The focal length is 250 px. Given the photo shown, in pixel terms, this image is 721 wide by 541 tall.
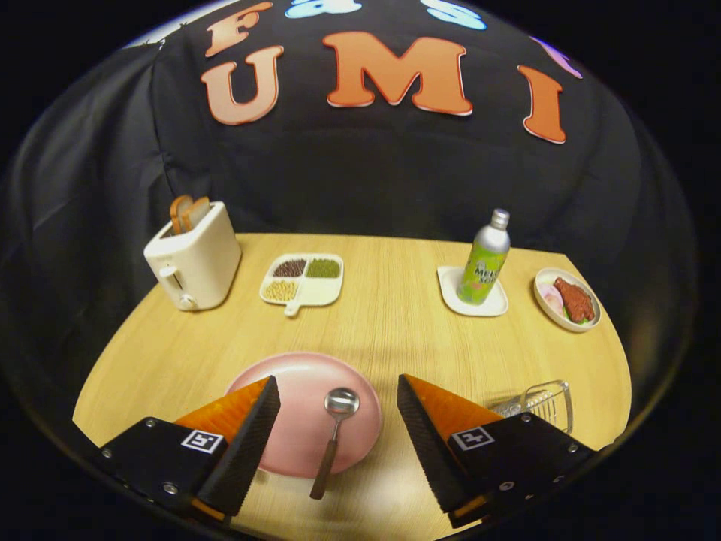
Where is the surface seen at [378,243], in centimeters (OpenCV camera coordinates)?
(4.9, -8.0, 63.8)

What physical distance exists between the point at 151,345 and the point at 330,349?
1.151ft

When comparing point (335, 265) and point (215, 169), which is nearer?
point (335, 265)

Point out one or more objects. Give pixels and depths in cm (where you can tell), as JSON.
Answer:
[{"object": "wire cutlery holder", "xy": [546, 403]}, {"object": "pink plate", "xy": [309, 420], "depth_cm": 25.2}]

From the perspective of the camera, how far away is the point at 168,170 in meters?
0.61

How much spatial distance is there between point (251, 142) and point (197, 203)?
348mm

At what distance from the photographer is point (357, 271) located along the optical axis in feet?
1.76

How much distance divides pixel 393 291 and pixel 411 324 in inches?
3.86

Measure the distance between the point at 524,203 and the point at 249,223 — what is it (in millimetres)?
908

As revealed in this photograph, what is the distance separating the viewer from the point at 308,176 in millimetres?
654

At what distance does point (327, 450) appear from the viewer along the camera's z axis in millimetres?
214

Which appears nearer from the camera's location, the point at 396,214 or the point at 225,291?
the point at 225,291

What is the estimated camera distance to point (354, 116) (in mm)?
507

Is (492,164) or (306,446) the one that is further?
(492,164)

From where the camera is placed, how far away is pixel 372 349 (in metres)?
0.36

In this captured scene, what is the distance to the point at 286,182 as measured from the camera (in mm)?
677

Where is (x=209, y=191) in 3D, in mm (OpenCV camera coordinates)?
(-536, -340, 730)

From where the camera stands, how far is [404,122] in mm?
501
